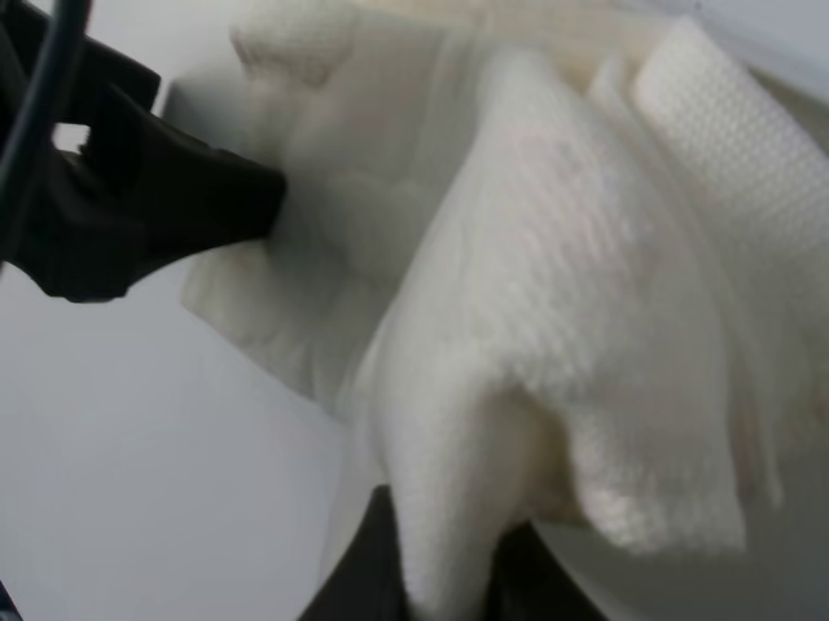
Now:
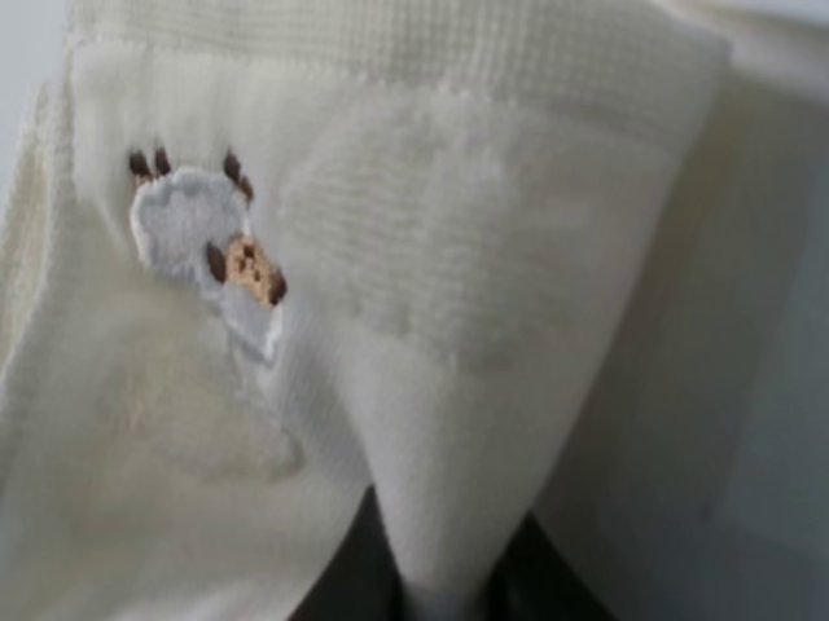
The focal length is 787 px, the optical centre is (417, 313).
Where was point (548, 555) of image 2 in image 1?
on the gripper
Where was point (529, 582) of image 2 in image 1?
on the gripper
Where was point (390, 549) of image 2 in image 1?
on the gripper
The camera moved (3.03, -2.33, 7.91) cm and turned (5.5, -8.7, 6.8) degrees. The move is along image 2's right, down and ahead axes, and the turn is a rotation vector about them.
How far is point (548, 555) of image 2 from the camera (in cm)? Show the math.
Match in image 1: it moves with the camera, so can't triangulate
Depth ≈ 9.5 cm
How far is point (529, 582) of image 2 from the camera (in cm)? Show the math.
Match in image 1: it moves with the camera, so can't triangulate
Depth ≈ 8.9 cm
